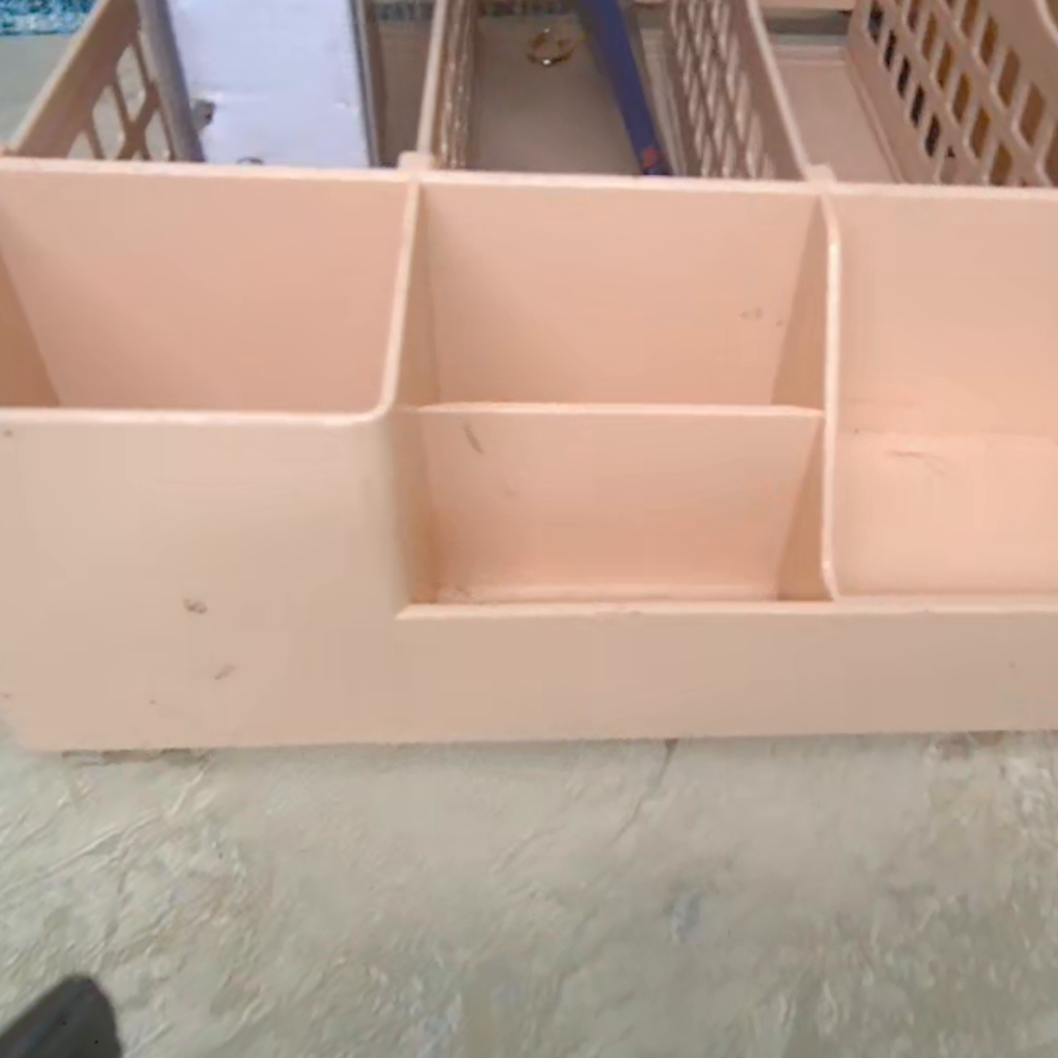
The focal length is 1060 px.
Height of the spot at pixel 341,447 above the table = 0.086 m
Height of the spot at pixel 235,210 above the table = 0.086 m
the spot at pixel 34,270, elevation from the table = 0.073 m
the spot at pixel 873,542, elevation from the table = 0.028 m
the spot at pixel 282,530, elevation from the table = 0.068 m
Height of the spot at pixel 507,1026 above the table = 0.000 m
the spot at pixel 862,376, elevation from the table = 0.049 m
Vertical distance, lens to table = 0.206 m
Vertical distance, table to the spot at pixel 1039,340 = 0.060 m
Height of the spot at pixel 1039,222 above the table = 0.090 m
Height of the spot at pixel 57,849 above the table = 0.000 m
